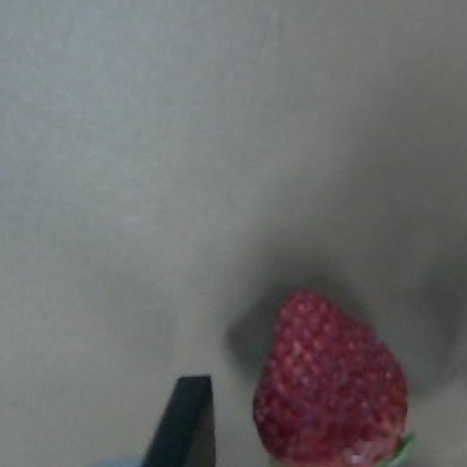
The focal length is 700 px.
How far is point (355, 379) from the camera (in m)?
0.130
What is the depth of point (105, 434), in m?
0.170
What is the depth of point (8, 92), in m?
0.136
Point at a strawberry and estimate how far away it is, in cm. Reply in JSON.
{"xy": [331, 389], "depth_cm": 12.8}
